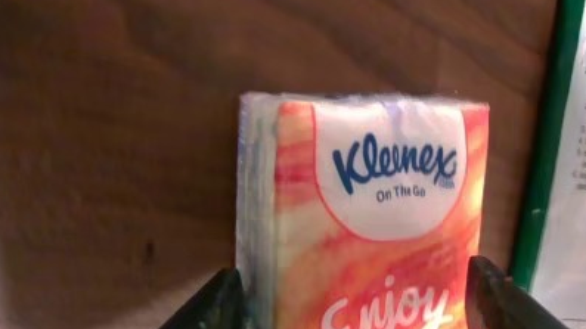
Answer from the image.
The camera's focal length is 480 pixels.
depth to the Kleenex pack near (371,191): 9 centimeters.
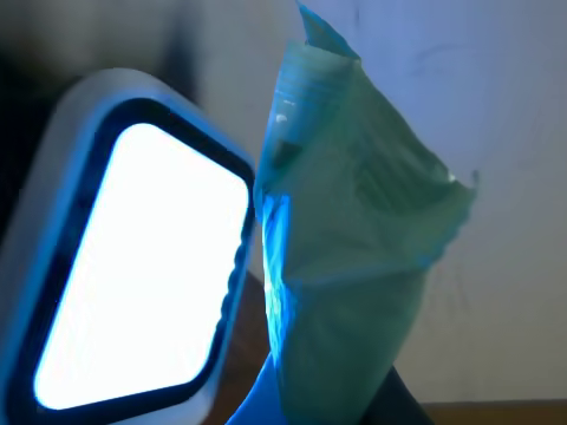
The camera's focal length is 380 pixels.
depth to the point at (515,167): 19 centimeters.
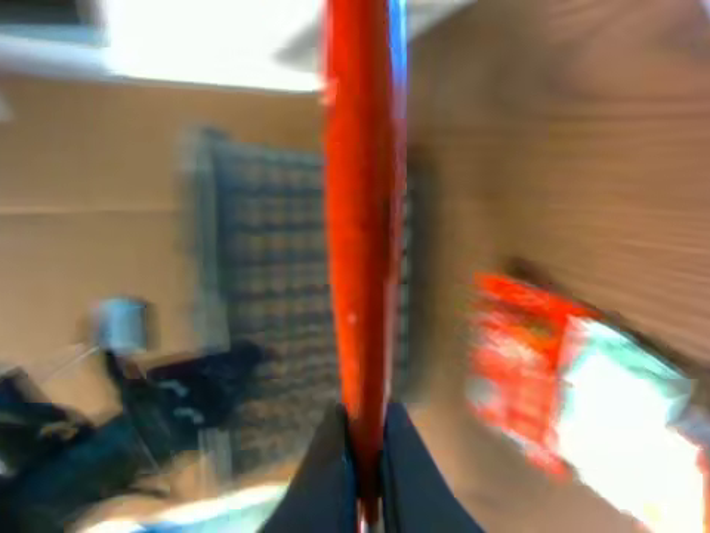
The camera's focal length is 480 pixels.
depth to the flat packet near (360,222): 7 centimeters.
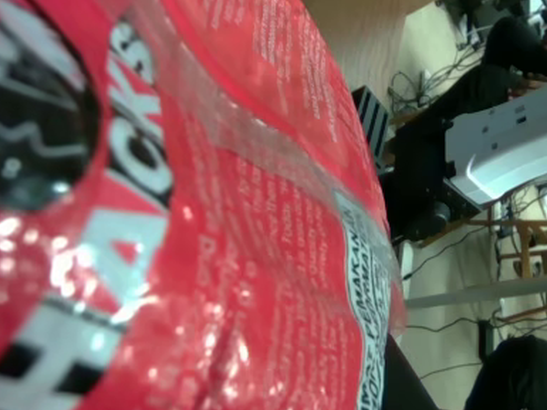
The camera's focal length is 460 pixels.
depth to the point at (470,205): 36 centimeters.
